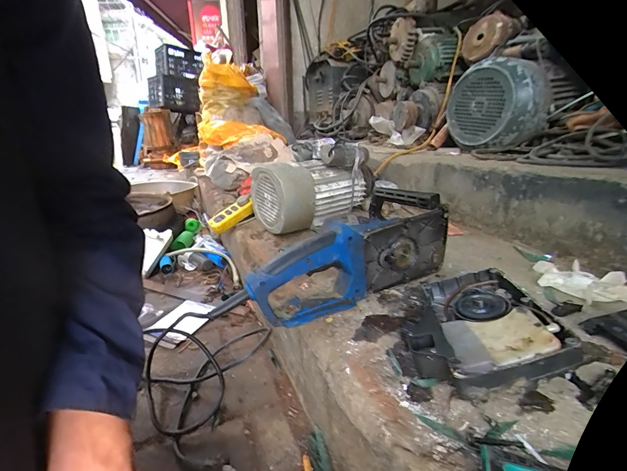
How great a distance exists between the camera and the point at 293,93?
2249 mm

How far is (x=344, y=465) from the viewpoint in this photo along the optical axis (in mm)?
411

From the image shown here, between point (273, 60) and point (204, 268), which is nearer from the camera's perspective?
point (204, 268)

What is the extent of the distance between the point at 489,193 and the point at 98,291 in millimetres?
788

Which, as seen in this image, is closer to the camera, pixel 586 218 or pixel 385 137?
pixel 586 218

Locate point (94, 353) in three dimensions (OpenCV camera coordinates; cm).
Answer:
(-17.1, 9.2, 24.9)

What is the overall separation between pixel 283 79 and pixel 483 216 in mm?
1885

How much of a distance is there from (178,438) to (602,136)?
988 mm

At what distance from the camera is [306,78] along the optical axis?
2.183 meters

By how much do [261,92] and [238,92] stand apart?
397mm

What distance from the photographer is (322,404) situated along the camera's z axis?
1.473 ft

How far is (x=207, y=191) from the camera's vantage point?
5.235 ft

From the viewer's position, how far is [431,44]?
1287mm

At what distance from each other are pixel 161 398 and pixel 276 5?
2.405 meters

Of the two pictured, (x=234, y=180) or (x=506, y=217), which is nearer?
(x=506, y=217)

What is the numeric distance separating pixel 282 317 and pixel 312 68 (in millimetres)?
2062

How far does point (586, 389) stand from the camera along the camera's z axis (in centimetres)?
33.7

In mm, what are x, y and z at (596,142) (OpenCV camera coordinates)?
(606, -199, 686)

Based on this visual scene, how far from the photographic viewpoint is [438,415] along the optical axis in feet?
1.089

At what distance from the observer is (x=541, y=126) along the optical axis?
2.684 feet

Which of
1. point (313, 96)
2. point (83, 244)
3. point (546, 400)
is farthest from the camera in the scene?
point (313, 96)

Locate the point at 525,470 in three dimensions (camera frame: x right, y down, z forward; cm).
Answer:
(16.0, 17.7, 24.1)

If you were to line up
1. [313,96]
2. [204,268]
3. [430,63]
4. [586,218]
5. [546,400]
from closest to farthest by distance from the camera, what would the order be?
[546,400] → [586,218] → [204,268] → [430,63] → [313,96]
